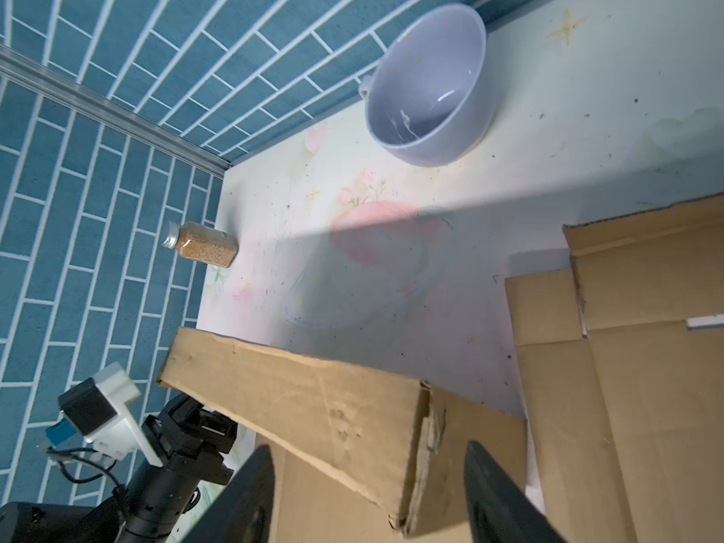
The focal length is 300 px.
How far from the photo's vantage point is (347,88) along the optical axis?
19.02 inches

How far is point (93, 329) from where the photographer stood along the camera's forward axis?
0.570 meters

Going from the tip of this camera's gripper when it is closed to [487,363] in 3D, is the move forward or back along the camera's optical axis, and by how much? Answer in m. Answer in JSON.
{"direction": "forward", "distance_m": 0.166}

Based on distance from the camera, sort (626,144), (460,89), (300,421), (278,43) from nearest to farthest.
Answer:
(300,421) → (626,144) → (460,89) → (278,43)

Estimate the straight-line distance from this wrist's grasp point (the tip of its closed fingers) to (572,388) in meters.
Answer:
0.198

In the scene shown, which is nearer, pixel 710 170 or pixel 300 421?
pixel 300 421

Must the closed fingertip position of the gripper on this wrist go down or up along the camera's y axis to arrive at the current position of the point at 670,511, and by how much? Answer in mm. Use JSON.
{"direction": "down", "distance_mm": 78}

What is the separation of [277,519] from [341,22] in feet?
1.897

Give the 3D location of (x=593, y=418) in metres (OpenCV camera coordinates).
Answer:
(0.159, 0.094, 0.205)

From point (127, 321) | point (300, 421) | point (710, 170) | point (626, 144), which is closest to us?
point (300, 421)

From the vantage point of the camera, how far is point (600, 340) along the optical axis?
213 millimetres

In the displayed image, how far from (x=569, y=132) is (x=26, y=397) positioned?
0.820m

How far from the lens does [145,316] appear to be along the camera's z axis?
2.074 feet

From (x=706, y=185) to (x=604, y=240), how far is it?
0.223 feet

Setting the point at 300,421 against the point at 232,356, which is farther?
the point at 232,356

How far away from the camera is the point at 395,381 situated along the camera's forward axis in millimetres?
131

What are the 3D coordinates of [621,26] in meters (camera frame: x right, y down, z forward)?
(0.206, -0.183, 0.251)

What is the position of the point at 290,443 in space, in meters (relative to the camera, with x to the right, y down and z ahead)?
(-0.037, 0.084, 0.157)

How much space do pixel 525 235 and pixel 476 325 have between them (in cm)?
8.3

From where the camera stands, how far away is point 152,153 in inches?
26.10

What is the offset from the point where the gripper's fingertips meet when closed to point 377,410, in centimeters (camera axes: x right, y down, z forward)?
(0.7, 0.3, 4.0)

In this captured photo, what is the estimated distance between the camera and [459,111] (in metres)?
0.241

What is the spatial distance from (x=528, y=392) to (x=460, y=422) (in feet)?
0.424

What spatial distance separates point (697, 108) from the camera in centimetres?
20.9

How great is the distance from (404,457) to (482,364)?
0.168 metres

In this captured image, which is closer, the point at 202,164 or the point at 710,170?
the point at 710,170

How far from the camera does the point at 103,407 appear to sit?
0.828 feet
